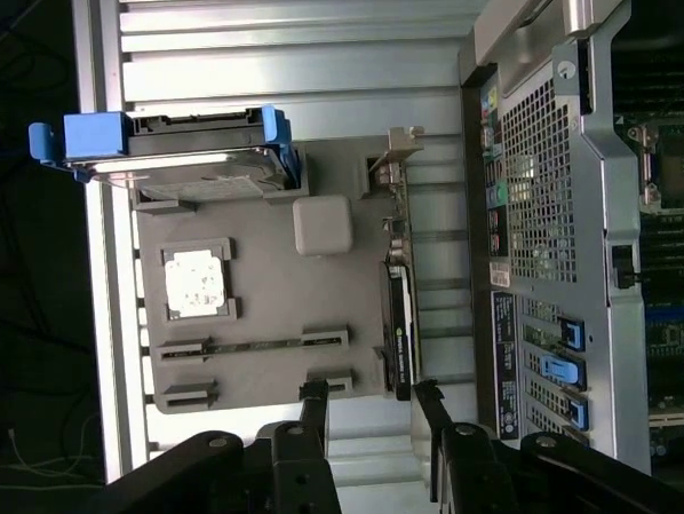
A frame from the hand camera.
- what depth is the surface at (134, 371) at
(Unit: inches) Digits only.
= 14.5
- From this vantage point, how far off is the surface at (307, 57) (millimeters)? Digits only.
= 366
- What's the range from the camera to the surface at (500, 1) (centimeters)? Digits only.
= 26.4
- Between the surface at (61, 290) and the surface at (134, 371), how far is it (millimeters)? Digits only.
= 1015
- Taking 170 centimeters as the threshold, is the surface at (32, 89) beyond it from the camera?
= No.
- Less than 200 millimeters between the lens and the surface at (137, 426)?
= No.
